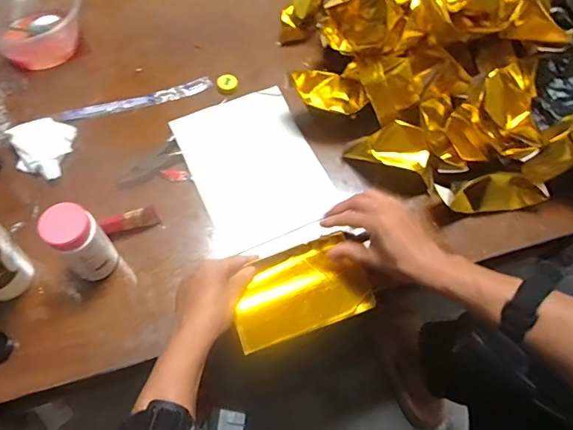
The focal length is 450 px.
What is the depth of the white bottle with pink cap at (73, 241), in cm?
49.8
